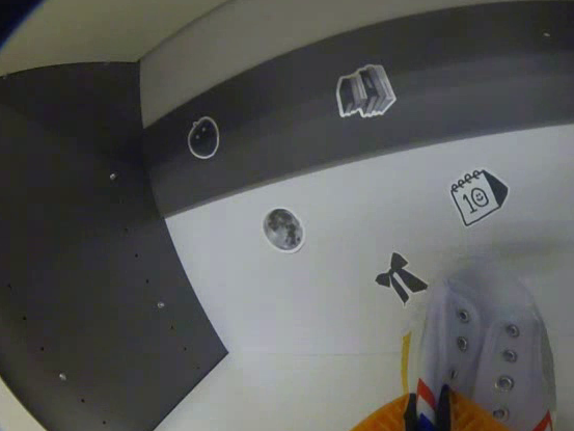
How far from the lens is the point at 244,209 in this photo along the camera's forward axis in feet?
1.003

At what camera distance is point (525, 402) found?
0.315 ft

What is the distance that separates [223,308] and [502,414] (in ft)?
1.007

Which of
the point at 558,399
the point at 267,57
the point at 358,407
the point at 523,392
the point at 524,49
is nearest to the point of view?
the point at 523,392

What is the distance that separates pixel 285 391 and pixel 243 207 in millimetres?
190

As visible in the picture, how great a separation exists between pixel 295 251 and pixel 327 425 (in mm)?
164

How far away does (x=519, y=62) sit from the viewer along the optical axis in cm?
16.8

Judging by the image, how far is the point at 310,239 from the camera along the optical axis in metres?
0.281

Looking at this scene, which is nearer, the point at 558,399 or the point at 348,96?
the point at 558,399

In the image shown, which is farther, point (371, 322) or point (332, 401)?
point (371, 322)

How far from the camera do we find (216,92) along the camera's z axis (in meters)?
0.296

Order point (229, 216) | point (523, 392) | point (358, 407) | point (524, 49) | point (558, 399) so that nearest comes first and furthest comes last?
point (523, 392) < point (558, 399) < point (524, 49) < point (358, 407) < point (229, 216)

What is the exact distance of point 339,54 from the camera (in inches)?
9.22

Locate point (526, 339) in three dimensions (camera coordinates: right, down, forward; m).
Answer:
(0.110, 0.068, 0.116)

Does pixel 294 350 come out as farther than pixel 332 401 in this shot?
Yes

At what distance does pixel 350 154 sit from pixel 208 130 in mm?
147

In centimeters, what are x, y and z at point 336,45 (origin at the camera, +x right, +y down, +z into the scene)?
(2.4, -15.4, 23.4)

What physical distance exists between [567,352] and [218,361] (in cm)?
37.2

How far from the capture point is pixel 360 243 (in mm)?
259

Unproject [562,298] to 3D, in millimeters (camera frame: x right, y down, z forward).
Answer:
(209, 73, 182)

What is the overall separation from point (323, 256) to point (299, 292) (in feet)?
0.167

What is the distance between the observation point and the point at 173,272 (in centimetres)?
36.5

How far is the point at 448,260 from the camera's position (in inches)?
8.88
